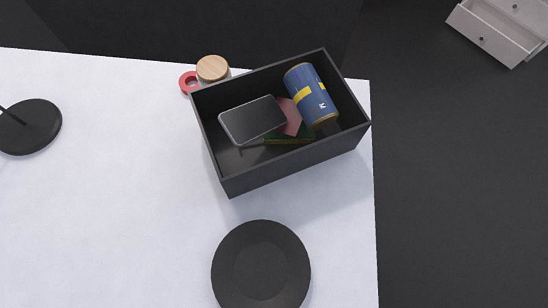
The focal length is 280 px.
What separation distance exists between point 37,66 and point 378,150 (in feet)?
4.54

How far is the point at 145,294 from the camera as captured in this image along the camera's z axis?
0.52 meters

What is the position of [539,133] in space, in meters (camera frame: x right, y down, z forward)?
(1.433, -0.110, 1.529)

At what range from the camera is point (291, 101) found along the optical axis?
2.016ft

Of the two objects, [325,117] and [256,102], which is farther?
[256,102]

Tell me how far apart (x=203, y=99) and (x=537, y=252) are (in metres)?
1.61

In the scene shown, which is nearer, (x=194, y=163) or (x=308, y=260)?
(x=308, y=260)

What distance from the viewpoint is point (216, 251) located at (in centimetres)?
53.1

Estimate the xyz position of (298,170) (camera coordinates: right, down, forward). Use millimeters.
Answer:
(53, 36, 612)

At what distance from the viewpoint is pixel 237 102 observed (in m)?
0.64

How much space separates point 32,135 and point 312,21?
87.8 centimetres

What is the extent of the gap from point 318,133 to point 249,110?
0.605ft

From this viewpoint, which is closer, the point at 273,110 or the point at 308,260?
the point at 308,260

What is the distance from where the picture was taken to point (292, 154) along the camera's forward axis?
506mm

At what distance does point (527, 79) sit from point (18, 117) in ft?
7.68

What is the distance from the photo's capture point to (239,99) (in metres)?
0.64

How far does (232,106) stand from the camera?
0.65 meters

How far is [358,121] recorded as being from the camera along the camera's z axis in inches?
22.38

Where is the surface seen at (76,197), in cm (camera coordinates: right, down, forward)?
(-41.0, 9.1, 58.8)

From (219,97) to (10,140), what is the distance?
0.47 m

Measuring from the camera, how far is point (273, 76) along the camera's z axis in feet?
2.01
